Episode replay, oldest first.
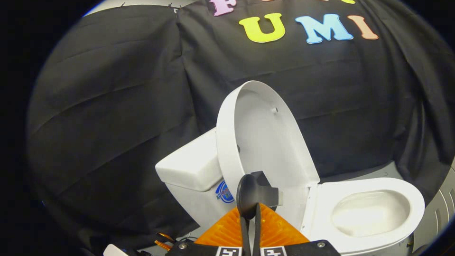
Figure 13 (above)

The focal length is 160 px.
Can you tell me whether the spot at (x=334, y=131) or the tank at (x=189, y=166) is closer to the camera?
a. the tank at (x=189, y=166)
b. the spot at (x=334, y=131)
a. the tank at (x=189, y=166)

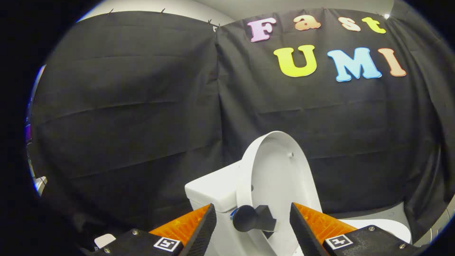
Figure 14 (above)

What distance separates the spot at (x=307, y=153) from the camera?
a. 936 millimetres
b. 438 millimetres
a. 936 millimetres

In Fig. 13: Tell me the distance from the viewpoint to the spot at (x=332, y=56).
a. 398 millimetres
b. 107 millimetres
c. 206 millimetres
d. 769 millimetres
d. 769 millimetres

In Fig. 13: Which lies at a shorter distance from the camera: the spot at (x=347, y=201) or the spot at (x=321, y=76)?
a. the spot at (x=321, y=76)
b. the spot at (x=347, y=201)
b. the spot at (x=347, y=201)

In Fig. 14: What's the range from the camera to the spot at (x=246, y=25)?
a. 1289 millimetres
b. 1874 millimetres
a. 1289 millimetres

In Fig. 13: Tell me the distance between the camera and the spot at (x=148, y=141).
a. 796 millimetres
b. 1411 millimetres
a. 796 millimetres

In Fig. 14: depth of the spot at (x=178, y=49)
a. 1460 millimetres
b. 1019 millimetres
b. 1019 millimetres

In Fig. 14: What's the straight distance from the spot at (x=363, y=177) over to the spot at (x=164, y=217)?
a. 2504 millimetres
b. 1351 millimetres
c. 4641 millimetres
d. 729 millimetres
b. 1351 millimetres

